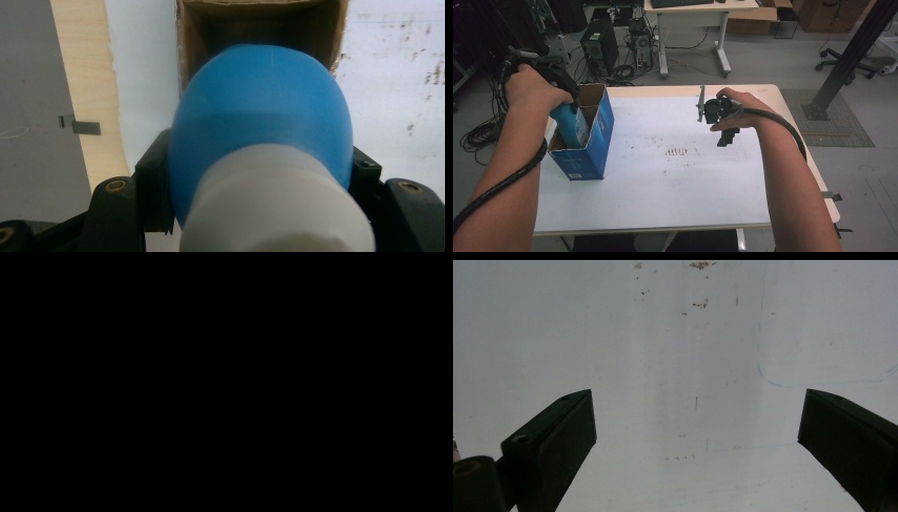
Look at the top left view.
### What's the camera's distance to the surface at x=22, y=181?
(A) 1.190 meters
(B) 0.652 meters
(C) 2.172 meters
(A) 1.190 meters

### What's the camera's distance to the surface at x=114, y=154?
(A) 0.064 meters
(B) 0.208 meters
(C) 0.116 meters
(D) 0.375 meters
(D) 0.375 meters

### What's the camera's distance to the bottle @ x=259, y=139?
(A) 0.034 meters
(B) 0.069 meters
(B) 0.069 meters

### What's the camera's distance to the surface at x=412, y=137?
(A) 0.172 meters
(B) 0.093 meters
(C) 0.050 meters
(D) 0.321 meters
(D) 0.321 meters

